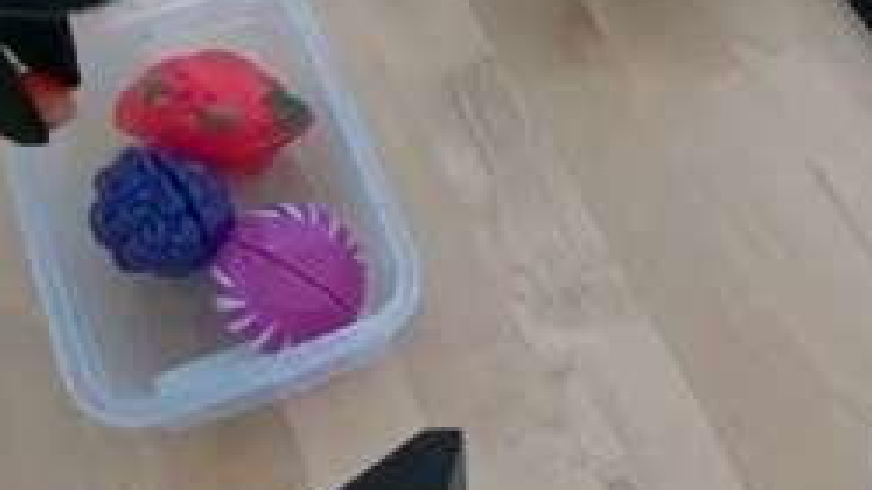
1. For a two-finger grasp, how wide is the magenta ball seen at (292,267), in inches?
Maybe 2.1 in.
